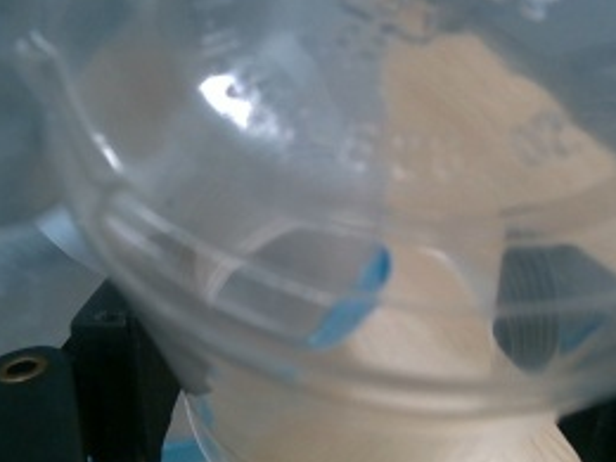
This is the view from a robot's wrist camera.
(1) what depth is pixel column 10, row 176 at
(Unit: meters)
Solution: About 0.314 m.
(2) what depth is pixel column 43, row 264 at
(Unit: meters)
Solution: About 0.115 m.
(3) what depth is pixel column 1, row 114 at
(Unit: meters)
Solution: About 0.295 m.
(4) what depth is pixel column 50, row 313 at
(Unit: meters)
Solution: About 0.099 m.
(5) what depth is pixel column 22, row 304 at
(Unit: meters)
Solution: About 0.115 m.
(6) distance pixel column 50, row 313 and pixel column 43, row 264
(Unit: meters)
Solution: About 0.021 m.
